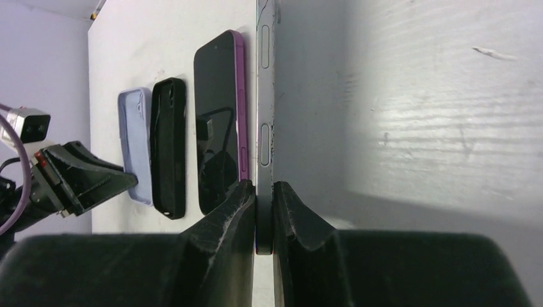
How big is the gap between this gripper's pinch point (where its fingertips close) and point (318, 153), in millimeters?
36

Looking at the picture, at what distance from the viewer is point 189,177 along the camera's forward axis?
0.283 m

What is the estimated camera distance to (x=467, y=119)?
10.2 cm

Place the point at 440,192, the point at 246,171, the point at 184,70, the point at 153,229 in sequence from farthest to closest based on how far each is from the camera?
the point at 153,229 → the point at 184,70 → the point at 246,171 → the point at 440,192

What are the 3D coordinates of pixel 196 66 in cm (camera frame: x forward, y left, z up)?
(24.7, 6.5, 7.7)

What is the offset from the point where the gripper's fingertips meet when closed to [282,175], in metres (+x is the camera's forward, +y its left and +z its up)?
(0.029, -0.011, 0.004)

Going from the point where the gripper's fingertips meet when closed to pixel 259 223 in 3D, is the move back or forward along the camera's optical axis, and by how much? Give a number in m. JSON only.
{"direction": "back", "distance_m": 0.033}

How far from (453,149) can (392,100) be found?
33 mm

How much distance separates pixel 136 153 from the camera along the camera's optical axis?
385mm

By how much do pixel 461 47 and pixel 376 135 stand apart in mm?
47

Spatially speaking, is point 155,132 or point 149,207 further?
point 149,207

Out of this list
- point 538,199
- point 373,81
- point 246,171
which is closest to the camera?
point 538,199

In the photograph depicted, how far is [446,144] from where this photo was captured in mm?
108

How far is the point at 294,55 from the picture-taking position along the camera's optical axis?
0.554 ft

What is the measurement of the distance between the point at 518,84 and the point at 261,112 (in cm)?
9.0

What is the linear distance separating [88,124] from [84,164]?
54.0 cm

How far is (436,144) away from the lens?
0.110 metres

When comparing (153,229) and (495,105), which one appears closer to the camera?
(495,105)

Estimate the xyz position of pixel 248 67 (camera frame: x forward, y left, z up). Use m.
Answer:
(0.203, 0.016, 0.062)

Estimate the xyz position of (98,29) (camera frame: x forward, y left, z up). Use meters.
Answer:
(0.662, 0.413, 0.299)

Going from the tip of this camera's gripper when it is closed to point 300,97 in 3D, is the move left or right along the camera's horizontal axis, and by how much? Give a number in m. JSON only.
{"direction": "right", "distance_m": 0.022}

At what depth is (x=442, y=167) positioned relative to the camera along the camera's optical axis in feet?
0.357

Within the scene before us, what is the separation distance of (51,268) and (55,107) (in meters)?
0.954

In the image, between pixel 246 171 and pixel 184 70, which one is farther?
pixel 184 70

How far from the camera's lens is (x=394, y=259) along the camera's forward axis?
0.104 ft

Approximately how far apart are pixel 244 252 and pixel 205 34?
22.1cm

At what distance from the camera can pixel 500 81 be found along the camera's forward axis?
0.095 m
